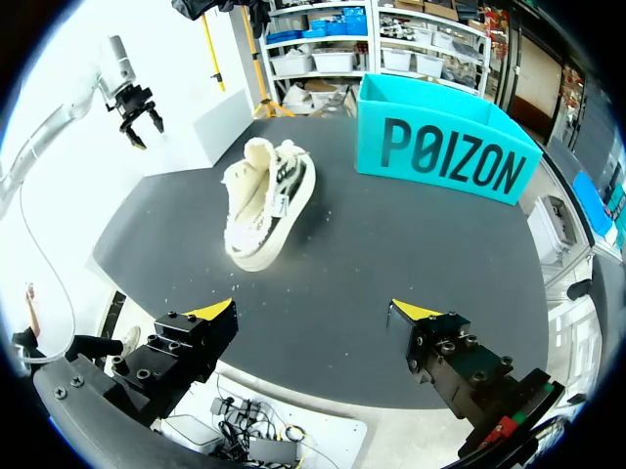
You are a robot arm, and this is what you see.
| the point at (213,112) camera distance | 45 cm |
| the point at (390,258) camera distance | 28 cm |
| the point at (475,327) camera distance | 20 cm |
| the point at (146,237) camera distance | 37 cm |
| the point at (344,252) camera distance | 30 cm |
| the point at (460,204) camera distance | 32 cm |
